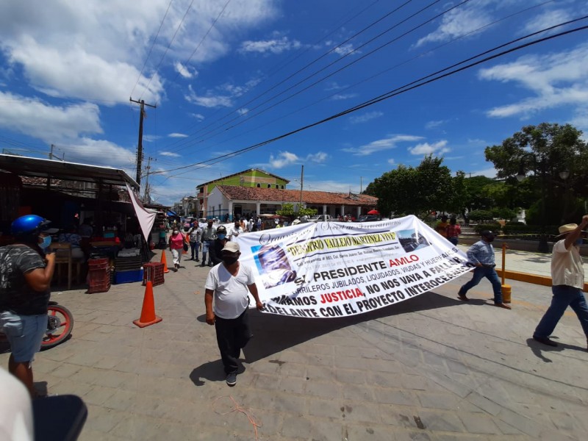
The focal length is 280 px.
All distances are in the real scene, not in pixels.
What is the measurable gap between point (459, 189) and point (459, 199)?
123 centimetres

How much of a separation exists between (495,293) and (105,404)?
649 cm

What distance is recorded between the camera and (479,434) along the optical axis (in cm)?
237

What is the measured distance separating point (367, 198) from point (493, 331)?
46.9 m

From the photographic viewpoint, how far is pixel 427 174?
24969 millimetres

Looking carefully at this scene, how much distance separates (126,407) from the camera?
266 centimetres

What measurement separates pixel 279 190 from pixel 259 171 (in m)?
9.42

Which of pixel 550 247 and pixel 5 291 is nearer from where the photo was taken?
pixel 5 291

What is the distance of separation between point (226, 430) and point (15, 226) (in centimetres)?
255

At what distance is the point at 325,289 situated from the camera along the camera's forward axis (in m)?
4.41

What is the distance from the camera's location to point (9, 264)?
2.33 m

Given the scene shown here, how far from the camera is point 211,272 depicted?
3.01 meters

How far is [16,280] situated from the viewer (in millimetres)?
2336

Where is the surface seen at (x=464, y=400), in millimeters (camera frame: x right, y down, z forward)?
(1709, 1813, 2801)

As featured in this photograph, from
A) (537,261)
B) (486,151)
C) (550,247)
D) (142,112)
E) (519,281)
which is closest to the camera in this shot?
(519,281)

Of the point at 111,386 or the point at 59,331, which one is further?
the point at 59,331

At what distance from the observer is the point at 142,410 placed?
2.62 metres

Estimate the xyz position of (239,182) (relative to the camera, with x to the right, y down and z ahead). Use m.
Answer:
(-9.42, -6.51, 47.94)

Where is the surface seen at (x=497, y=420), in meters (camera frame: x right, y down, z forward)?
(1.86, 1.82, 2.54)

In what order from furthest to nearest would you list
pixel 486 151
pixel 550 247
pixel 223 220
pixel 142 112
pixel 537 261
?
pixel 223 220
pixel 142 112
pixel 486 151
pixel 550 247
pixel 537 261

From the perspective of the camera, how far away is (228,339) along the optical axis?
308 centimetres

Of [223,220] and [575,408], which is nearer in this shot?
[575,408]

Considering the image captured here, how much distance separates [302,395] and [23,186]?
15.2 m
